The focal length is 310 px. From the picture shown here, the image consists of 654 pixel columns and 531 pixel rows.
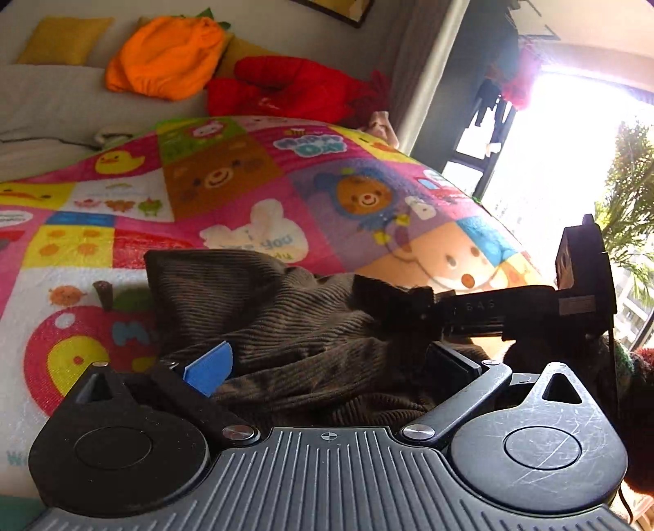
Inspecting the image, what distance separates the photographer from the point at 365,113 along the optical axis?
32.76 inches

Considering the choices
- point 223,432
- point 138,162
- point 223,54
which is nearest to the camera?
point 223,432

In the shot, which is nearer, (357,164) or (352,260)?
(352,260)

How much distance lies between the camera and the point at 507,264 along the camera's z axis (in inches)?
16.38

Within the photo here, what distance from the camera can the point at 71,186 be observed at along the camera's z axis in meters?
0.410

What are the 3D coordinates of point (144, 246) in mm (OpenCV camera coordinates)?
(-190, -26, 276)

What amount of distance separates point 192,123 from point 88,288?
1.977 feet

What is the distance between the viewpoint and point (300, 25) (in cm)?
93.3

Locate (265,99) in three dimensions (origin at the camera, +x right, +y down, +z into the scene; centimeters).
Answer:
(-18.1, -48.9, 76.4)

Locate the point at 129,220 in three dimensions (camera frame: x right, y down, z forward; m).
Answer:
(-0.274, -0.070, 0.355)

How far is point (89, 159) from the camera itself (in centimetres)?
50.4

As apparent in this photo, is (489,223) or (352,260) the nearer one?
(352,260)

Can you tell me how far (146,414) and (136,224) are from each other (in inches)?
14.51

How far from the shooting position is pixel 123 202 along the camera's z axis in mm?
415

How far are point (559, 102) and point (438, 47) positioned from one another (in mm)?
2003

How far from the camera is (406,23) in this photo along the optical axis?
2.804ft

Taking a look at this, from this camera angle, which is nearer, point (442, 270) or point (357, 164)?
point (442, 270)

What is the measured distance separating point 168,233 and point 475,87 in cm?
124.4

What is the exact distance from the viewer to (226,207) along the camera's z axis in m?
0.448

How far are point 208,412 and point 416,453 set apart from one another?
0.052 meters

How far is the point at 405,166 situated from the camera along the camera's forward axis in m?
0.563

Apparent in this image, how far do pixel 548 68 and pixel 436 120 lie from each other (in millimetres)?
1988

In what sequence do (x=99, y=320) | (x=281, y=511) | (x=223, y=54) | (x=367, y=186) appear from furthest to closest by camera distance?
(x=223, y=54) → (x=367, y=186) → (x=99, y=320) → (x=281, y=511)
